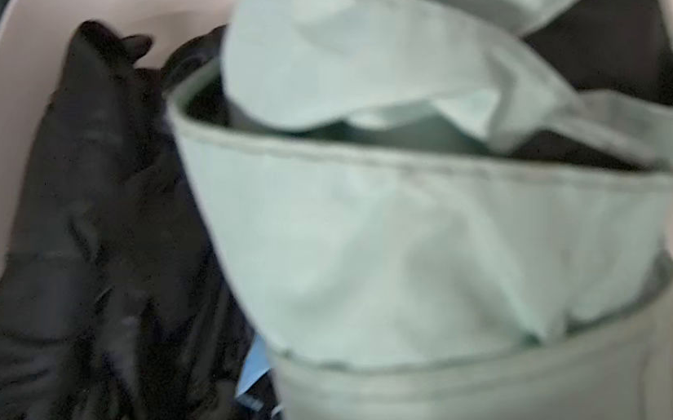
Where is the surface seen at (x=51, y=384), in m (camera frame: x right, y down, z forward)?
(-0.109, 0.062, 0.284)

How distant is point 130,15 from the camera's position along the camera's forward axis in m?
0.346

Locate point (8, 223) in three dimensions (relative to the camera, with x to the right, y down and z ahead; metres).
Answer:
(-0.144, 0.001, 0.316)

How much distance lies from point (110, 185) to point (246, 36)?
9.71 inches

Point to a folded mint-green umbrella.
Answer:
(436, 259)

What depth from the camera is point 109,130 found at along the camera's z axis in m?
0.291

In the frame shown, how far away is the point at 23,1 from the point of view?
312 millimetres

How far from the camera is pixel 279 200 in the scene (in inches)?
2.23

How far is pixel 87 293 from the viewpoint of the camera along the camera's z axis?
288mm

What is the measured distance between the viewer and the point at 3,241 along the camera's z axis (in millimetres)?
316

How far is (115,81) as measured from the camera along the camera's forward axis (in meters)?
0.292

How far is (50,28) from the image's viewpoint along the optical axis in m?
0.321
